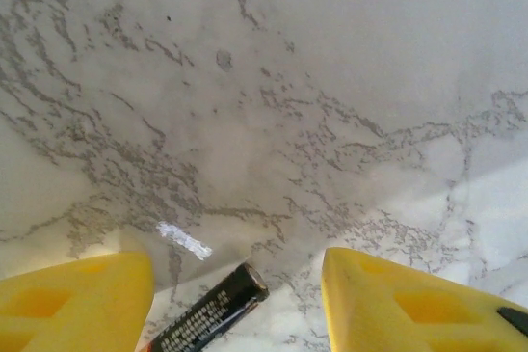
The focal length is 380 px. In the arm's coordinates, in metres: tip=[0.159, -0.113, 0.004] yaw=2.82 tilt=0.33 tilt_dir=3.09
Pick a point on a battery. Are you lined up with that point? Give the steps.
Battery: pixel (205, 322)
Where the gripper would land: (231, 264)
Gap right in the picture ≈ -0.009 m
Gap up in the picture ≈ -0.007 m
Picture right, in the arm's axes = (cos(yaw), sin(yaw)) = (cos(2.82), sin(2.82)) = (-0.949, 0.316)
Picture up, in the arm's axes = (-sin(yaw), cos(yaw)) = (-0.316, -0.949)
Move = gap right × picture right + gap up × picture up = -0.009 × (-0.949, 0.316) + (-0.007) × (-0.316, -0.949) = (0.011, 0.004) m
Goal = tip + move = (0.159, -0.113) + (0.011, 0.004) = (0.170, -0.109) m
Distance to move = √(0.011² + 0.004²) = 0.012 m
Lined up (within 0.02 m)? 0.012 < 0.02, so yes
